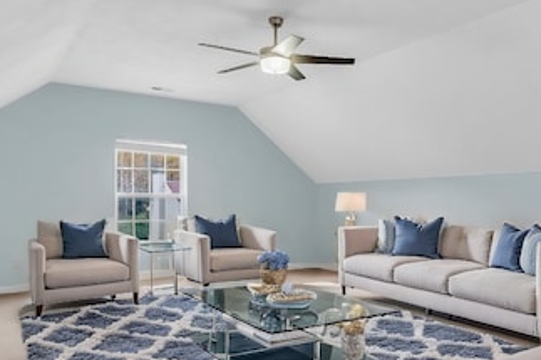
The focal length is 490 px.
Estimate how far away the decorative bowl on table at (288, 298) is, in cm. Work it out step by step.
Edge pixels: (265, 299), (315, 299)
Real span ≈ 33.5 cm
Span in pixels = 315 − 265 = 50 px
Distance from the camera = focal length × real span / span in pixels = 490 × 33.5 / 50 = 328.3 cm
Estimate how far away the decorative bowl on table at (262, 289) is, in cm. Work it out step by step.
Edge pixels: (246, 287), (279, 289)
Real span ≈ 24.4 cm
Span in pixels = √((279 − 246)² + (289 − 287)²) = 33 px
Distance from the camera = focal length × real span / span in pixels = 490 × 24.4 / 33 = 362.3 cm
